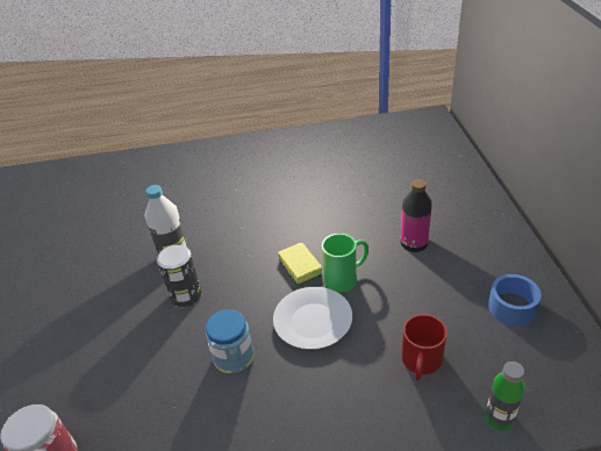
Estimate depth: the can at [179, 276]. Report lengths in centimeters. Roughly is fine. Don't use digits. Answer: one hundred thirteen centimetres
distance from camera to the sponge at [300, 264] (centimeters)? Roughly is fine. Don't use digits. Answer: one hundred twenty-two centimetres
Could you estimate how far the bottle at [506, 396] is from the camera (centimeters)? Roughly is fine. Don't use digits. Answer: eighty-seven centimetres
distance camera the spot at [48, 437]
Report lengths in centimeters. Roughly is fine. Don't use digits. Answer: eighty-eight centimetres
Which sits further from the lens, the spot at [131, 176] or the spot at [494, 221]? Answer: the spot at [131, 176]
